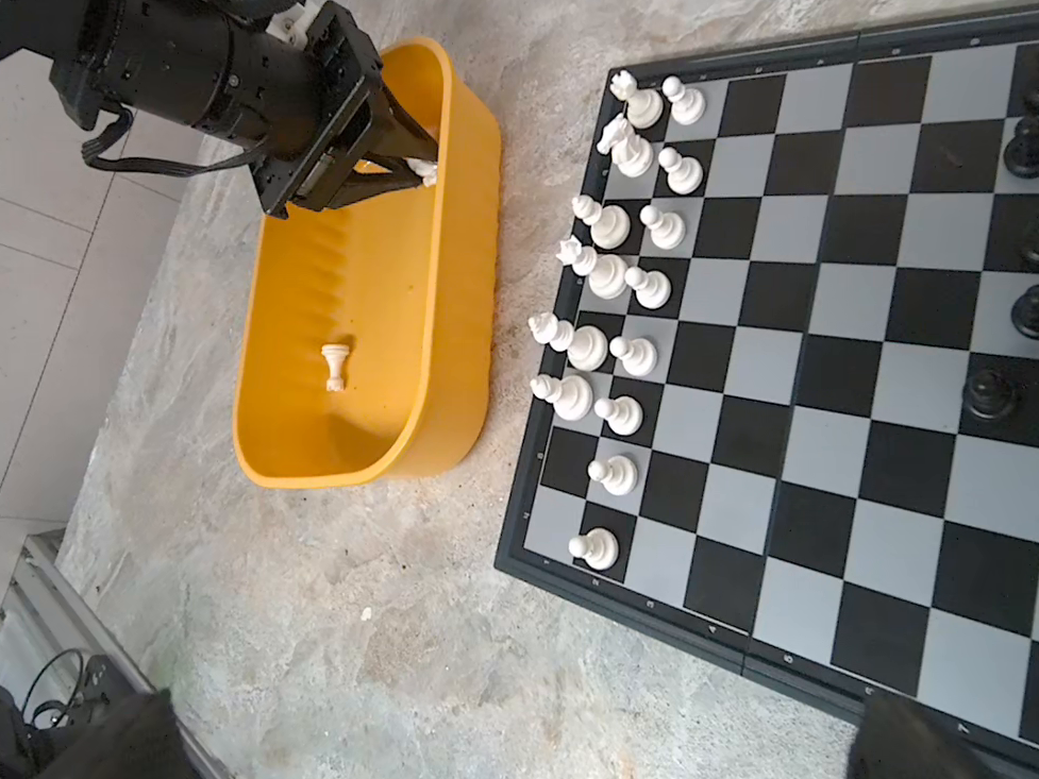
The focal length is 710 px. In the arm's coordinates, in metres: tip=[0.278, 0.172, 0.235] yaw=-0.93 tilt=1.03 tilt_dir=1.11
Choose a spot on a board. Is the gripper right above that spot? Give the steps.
Board: at (865, 541)
Where the gripper would land: (878, 682)
Offset right in the picture ≈ 0.009 m
Offset up in the picture ≈ 0.043 m
Picture right, in the arm's axes = (cos(yaw), sin(yaw)) = (cos(-0.93), sin(-0.93)) = (0.598, -0.802)
Picture up, in the arm's axes = (-sin(yaw), cos(yaw)) = (0.802, 0.598)
Move = offset right * picture right + offset up * picture up = 0.009 * (0.598, -0.802) + 0.043 * (0.802, 0.598) = (0.040, 0.018) m
Goal = tip + move = (0.278, 0.172) + (0.040, 0.018) = (0.318, 0.190) m
Length of the move = sqrt(0.040^2 + 0.018^2) = 0.044 m
Lined up (within 0.02 m)? 0.044 >= 0.02, so no
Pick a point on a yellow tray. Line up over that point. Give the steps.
Yellow tray: at (375, 275)
Where the gripper would land: (878, 682)
Offset right in the picture ≈ -0.271 m
Offset up in the picture ≈ 0.235 m
Picture right, in the arm's axes = (cos(yaw), sin(yaw)) = (cos(-0.93), sin(-0.93)) = (0.598, -0.802)
Picture up, in the arm's axes = (-sin(yaw), cos(yaw)) = (0.802, 0.598)
Move = offset right * picture right + offset up * picture up = -0.271 * (0.598, -0.802) + 0.235 * (0.802, 0.598) = (0.026, 0.358) m
Goal = tip + move = (0.278, 0.172) + (0.026, 0.358) = (0.304, 0.530) m
Length of the move = sqrt(0.026^2 + 0.358^2) = 0.359 m
Already lined up (within 0.02 m)? 0.359 >= 0.02, so no
